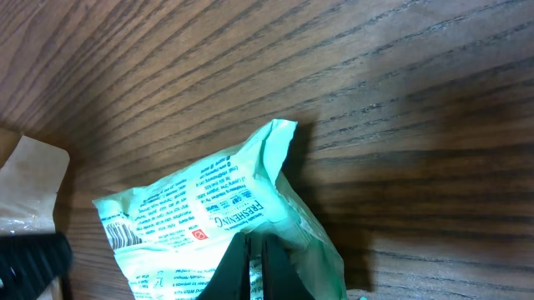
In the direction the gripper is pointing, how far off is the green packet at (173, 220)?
1.1 centimeters
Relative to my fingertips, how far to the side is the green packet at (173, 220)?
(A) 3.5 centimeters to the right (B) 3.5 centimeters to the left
(B) 3.5 centimeters to the left
